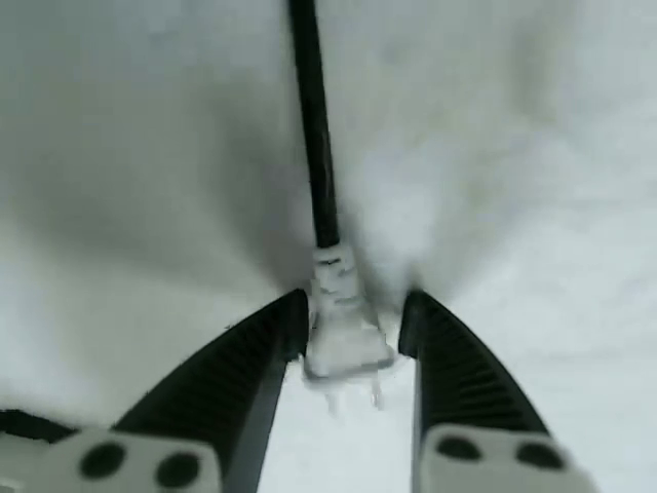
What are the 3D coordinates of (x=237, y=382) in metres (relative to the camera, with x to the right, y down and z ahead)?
(-0.017, 0.029, 0.094)

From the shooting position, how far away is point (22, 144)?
10.7cm

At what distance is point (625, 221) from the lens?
10.7 cm

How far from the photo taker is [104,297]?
0.422 ft

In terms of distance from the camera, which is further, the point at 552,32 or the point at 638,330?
the point at 638,330

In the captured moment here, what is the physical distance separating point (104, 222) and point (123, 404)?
2.64 inches

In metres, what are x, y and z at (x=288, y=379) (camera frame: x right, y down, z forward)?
(-0.010, 0.042, 0.140)

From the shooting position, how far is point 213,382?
9.3cm

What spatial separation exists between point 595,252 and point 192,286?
10.1 centimetres

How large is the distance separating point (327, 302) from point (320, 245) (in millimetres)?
16

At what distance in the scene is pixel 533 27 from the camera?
0.289 ft

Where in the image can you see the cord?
(313, 135)

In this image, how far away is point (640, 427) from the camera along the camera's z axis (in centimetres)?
14.0

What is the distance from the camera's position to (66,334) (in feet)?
0.447

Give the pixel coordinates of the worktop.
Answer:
(124, 154)

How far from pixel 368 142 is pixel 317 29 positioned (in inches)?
0.98

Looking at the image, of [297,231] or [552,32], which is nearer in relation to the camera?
[552,32]

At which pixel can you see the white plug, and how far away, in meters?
(344, 333), 0.122 meters

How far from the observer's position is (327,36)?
0.299ft
